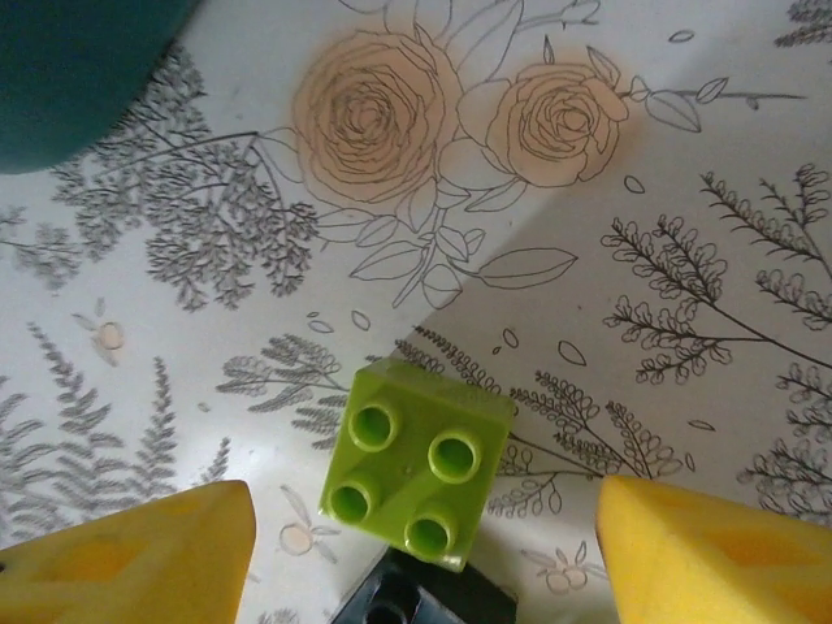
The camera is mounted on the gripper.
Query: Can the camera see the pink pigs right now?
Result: No
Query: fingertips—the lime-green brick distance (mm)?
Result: 5 mm
